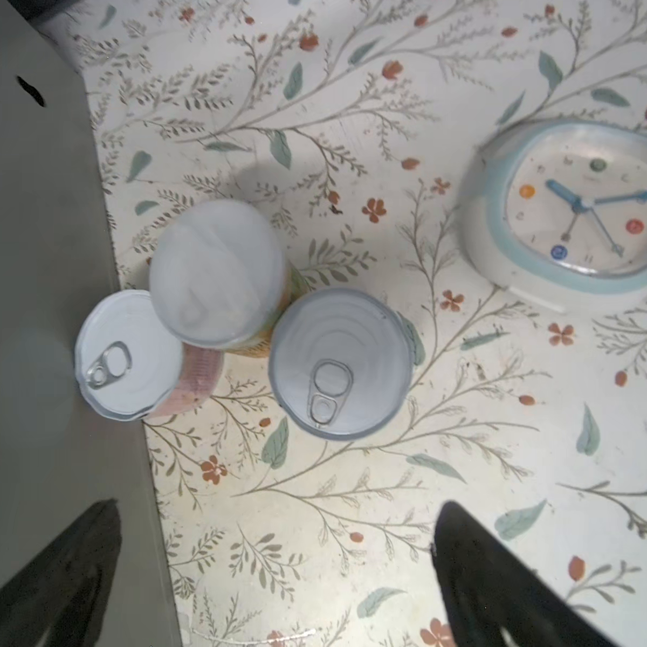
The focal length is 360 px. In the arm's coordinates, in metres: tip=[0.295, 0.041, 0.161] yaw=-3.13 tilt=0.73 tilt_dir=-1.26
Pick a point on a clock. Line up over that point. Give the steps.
Clock: at (581, 196)
Where the gripper would land: (333, 450)
Gap right in the image ≈ 0.147 m
Gap up in the image ≈ 0.131 m
Image right, in the arm's axes = (cos(yaw), sin(yaw)) = (cos(-3.13), sin(-3.13)) = (-1.000, -0.012)
Image up, in the arm's axes = (-sin(yaw), cos(yaw)) = (0.012, -1.000)
Move = gap right · image right + gap up · image up = 0.147 · (-1.000, -0.012) + 0.131 · (0.012, -1.000) = (-0.145, -0.133) m
New position = tip + move = (0.295, 0.041) + (-0.145, -0.133) = (0.150, -0.092) m
Length of the move = √((-0.145)² + (-0.133)²) = 0.197 m
Lined up before moving (within 0.02 m)? 0.197 ≥ 0.02, so no
